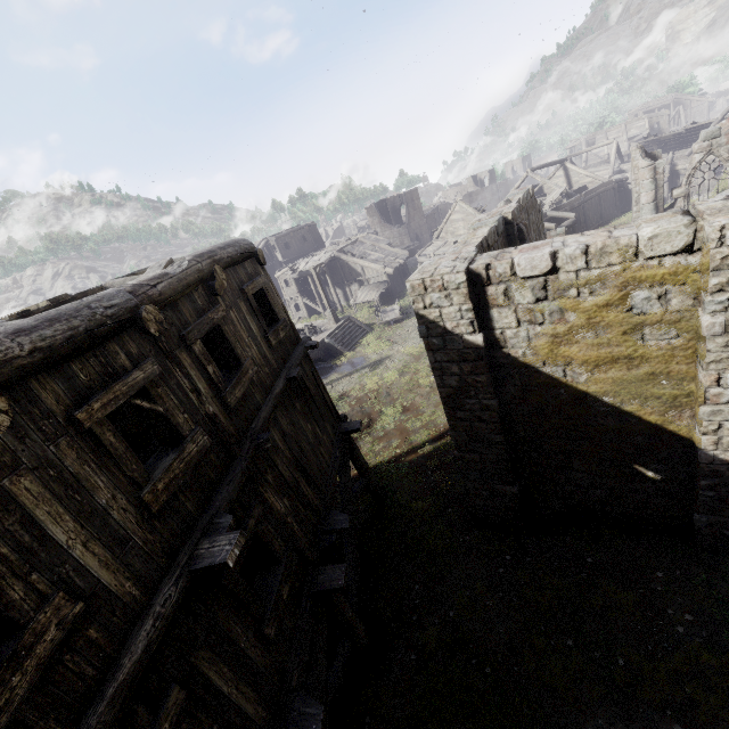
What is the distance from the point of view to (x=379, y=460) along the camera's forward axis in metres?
15.6

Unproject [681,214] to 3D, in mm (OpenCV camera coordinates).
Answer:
(4814, -2273, 5531)

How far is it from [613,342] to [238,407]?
6761 millimetres

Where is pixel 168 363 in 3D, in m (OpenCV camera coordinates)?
(-2.75, -0.01, 5.09)

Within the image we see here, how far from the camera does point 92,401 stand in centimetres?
381

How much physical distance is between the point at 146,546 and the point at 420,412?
14.7m

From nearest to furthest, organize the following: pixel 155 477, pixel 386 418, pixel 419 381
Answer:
pixel 155 477, pixel 386 418, pixel 419 381

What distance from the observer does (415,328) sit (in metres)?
26.9

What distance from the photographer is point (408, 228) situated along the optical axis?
52.0 m

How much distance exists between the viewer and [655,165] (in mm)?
18953

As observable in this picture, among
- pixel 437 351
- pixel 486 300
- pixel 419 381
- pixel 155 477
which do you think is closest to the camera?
pixel 155 477

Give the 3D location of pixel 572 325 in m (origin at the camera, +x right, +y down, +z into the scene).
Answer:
(3.84, -0.73, 6.74)

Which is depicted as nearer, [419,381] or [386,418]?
[386,418]

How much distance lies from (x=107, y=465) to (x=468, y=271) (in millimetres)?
6435

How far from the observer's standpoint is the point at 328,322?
1160 inches

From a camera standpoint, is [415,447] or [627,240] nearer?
[627,240]

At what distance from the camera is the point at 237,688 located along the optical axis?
176 inches

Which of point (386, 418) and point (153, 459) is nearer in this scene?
point (153, 459)

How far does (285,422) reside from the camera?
7.65 meters

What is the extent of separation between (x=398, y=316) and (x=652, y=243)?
23410 millimetres

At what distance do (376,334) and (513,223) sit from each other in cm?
1802

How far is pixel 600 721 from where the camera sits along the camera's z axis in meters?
6.00

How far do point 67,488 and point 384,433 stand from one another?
1485cm
